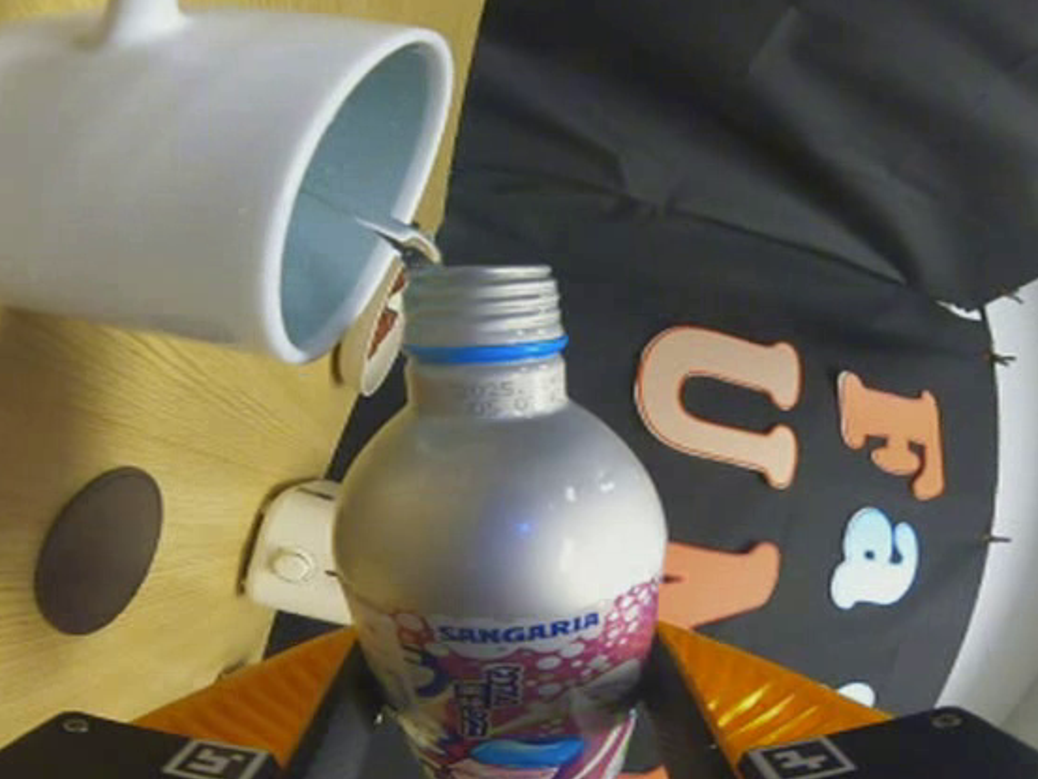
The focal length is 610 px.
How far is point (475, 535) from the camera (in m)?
0.096
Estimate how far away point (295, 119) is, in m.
0.070
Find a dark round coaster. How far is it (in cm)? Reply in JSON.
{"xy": [107, 526], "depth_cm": 20.0}
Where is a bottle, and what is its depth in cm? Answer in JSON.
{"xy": [500, 507], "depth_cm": 9.7}
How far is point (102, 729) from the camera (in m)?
0.073
